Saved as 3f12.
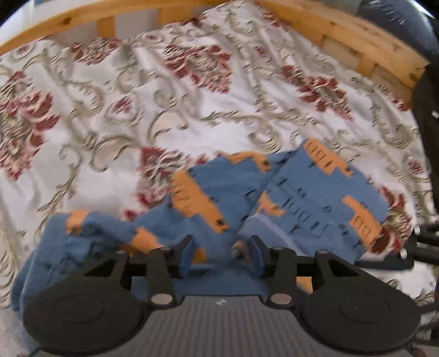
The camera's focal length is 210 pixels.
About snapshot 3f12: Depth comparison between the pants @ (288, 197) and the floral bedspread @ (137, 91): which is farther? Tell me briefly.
I'd go with the floral bedspread.
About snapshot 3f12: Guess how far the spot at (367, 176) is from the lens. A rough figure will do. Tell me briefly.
Its depth is about 10 in.
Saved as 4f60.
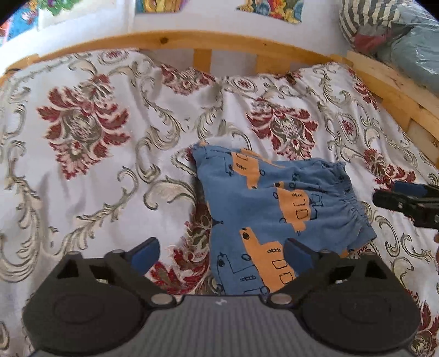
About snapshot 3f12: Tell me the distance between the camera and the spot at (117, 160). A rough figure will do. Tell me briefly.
9 in.
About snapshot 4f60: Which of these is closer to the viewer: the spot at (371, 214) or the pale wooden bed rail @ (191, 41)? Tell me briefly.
Going with the spot at (371, 214).
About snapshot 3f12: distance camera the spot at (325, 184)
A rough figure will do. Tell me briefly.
Close to 9 in.
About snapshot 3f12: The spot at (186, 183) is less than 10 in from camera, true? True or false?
true
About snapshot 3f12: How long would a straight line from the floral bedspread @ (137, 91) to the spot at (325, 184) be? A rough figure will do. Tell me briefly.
That's roughly 12 in.
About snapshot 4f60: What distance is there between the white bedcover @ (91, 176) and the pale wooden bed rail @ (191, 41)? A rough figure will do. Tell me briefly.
Best guess: 17 in.
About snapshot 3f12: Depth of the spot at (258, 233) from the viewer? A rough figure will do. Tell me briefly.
I'd say 7 in.
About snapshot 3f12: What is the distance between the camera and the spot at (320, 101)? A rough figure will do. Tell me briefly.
14 in from the camera.
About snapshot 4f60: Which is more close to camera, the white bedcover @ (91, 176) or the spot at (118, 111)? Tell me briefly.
The white bedcover @ (91, 176) is the nearer one.
